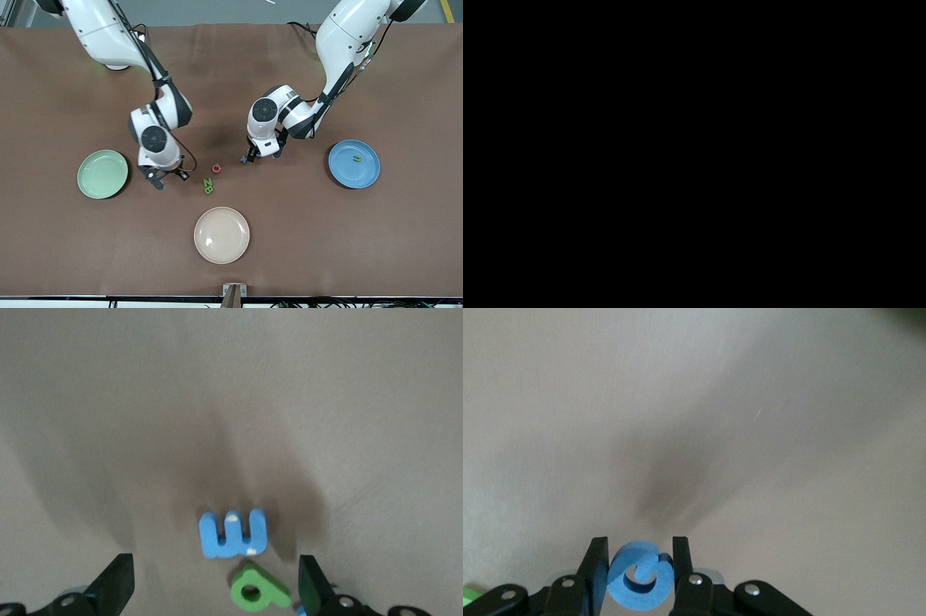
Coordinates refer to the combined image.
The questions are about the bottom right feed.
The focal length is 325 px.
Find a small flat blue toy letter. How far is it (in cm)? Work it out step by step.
Location: (638, 577)
Edges: (625, 607), (655, 546)
Apparent size = √((655 - 625)² + (607 - 546)²) = 68 px
Real size ≈ 3.1 cm
Distance from the camera = focal length × real size / apparent size = 325 × 3.1 / 68 = 14.8 cm
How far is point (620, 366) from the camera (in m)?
0.186
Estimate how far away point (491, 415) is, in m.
0.186
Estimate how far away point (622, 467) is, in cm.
19.4
